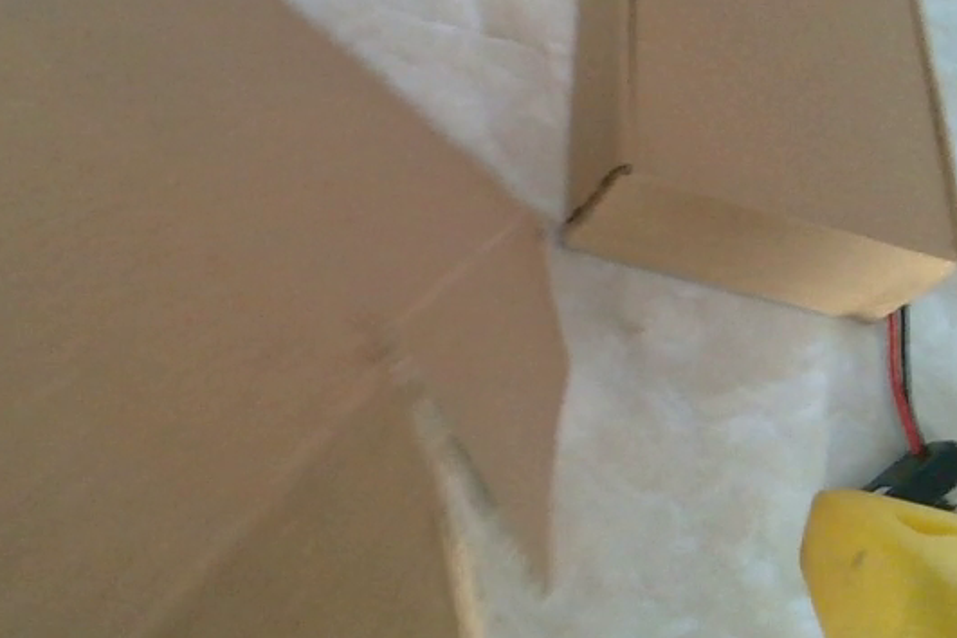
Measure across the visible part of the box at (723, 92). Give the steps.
Physical size ~ 15.9 cm
Edge pixels: (577, 55), (949, 150)
Apparent size = sqrt((949 - 577)**2 + (150 - 55)**2) = 384 px
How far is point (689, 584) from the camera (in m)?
0.24
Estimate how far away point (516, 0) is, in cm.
32.5
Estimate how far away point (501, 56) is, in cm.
31.0
